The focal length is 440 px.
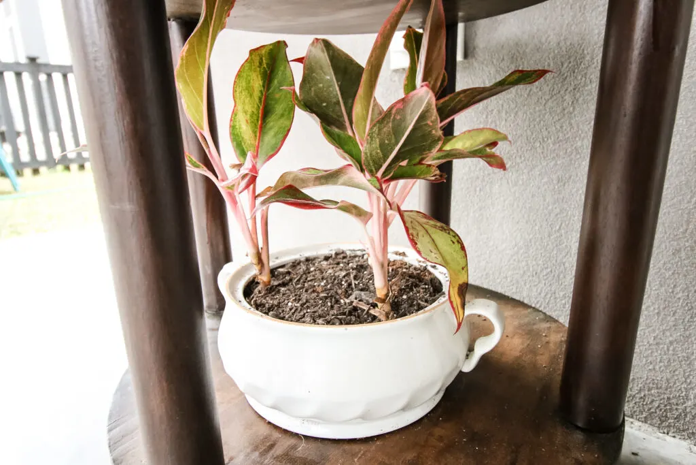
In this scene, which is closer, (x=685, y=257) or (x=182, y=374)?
(x=182, y=374)

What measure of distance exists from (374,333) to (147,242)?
201mm

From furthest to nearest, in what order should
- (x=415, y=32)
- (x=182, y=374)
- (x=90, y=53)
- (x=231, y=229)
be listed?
(x=231, y=229) → (x=415, y=32) → (x=182, y=374) → (x=90, y=53)

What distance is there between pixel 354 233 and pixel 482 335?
660 millimetres

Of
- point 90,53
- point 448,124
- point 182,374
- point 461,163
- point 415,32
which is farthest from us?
point 461,163

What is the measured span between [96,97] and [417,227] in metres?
0.25

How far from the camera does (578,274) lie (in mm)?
410

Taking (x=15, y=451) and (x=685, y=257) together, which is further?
(x=15, y=451)

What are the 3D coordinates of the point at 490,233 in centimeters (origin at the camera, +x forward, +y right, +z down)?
(95, 30, 0)

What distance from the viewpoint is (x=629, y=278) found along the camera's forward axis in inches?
14.9

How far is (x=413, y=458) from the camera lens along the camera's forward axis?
413 millimetres

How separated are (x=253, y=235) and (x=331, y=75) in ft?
0.68

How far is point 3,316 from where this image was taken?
1.54 meters

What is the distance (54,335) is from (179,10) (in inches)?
51.9

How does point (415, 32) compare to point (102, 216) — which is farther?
point (415, 32)

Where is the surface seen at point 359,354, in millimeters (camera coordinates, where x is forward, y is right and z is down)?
(390, 10, 107)

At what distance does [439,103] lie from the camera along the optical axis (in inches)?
15.5

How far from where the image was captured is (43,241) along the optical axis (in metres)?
2.33

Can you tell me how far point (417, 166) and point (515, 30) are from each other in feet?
2.05

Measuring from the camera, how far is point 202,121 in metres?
0.41

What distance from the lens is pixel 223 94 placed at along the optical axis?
135 centimetres

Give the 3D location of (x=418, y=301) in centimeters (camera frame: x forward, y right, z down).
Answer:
(45, 7, 7)

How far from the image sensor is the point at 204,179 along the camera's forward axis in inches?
26.3
